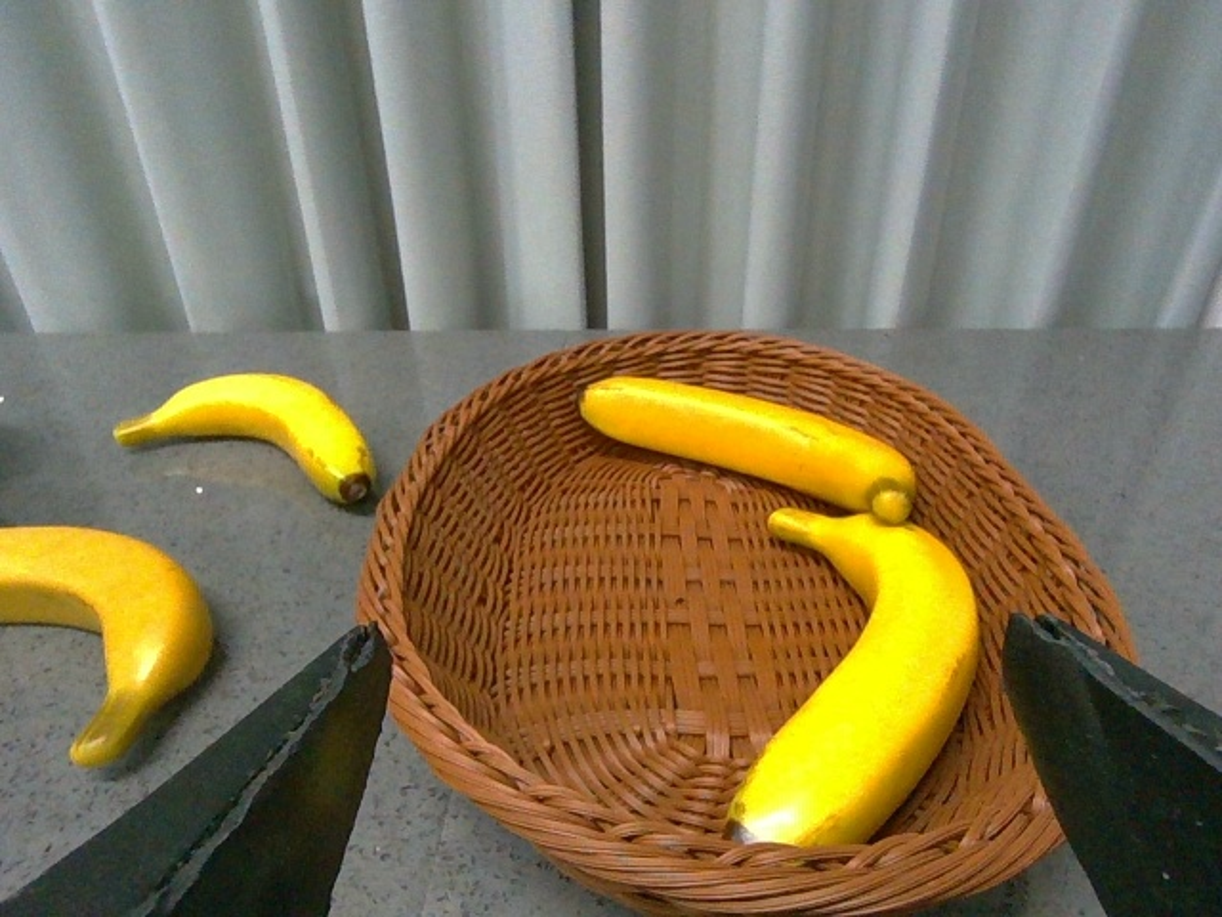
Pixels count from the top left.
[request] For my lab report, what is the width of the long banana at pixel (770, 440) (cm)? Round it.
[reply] 4 cm
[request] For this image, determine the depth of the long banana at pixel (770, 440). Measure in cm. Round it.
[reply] 38 cm
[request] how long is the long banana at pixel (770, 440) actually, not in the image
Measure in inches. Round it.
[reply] 7 in
